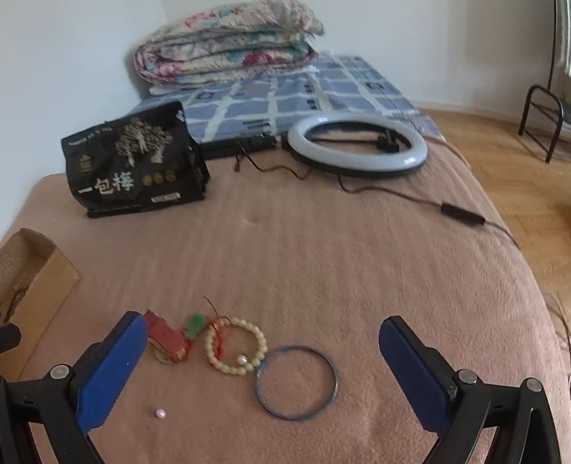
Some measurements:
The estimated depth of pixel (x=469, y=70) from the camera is 123 cm.
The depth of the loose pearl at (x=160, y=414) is 19 cm.
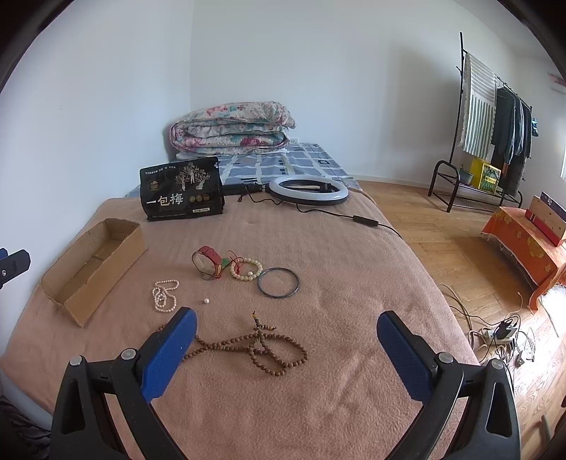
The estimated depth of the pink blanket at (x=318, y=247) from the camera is 46 cm.
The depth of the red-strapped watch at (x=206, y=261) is 38 cm.
